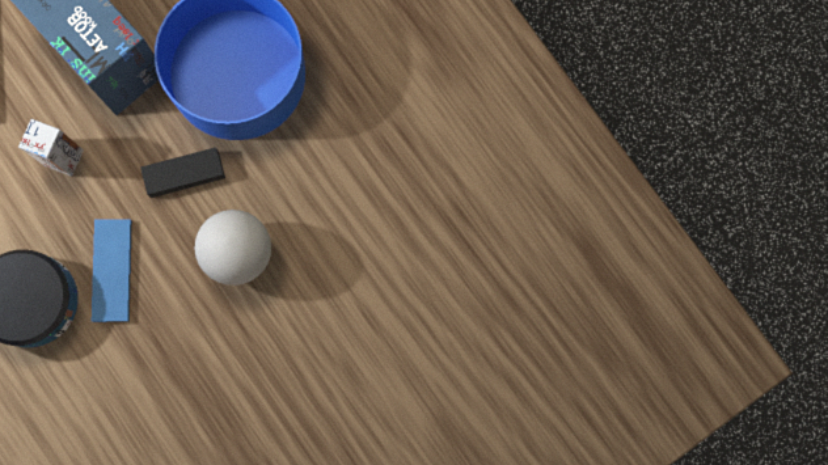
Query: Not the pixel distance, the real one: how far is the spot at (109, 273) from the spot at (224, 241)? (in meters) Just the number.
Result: 0.13
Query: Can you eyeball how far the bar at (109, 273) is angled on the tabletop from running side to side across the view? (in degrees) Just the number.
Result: 89
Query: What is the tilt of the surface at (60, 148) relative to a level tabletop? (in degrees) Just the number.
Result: 90
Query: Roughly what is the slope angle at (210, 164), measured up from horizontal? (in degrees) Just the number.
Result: 0
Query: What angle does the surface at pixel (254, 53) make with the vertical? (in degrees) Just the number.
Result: 90
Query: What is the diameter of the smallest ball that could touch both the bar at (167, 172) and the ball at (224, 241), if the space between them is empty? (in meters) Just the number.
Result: 0.04
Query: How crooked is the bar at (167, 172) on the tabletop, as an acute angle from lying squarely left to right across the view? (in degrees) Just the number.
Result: 16
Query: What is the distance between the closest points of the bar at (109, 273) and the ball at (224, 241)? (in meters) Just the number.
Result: 0.07
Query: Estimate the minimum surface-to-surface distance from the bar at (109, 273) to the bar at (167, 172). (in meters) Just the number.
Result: 0.03
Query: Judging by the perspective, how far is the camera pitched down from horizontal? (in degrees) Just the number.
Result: 80
